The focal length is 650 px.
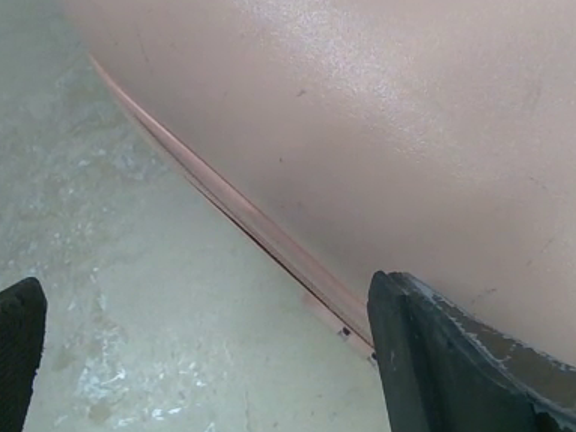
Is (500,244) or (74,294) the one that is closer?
(500,244)

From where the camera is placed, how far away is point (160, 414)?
1.243 ft

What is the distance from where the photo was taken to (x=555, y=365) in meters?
0.10

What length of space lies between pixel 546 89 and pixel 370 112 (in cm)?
3.8

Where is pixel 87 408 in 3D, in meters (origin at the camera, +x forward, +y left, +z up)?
(0.380, 0.118, -0.111)

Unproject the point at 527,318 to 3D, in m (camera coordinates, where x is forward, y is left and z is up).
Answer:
(0.144, -0.050, -0.021)

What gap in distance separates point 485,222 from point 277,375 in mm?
255

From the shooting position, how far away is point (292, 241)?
0.560 feet

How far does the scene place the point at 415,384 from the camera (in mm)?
117

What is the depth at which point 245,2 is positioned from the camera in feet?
0.50

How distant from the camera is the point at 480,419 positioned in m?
0.09

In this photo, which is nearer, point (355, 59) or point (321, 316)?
point (355, 59)

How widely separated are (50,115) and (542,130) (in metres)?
0.33

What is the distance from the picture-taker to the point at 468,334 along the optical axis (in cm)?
10.6

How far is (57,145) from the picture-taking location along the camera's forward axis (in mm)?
394

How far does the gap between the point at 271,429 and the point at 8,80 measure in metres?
0.27

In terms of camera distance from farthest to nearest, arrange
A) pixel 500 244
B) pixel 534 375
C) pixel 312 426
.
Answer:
pixel 312 426 > pixel 500 244 > pixel 534 375

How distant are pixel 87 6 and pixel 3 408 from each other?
0.10m

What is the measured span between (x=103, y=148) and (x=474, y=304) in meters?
0.30

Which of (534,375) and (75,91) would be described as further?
(75,91)

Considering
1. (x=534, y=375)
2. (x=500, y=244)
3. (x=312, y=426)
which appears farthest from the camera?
(x=312, y=426)

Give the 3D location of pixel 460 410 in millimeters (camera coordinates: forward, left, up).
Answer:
(96, -24, -27)

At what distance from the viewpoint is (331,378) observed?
379 mm
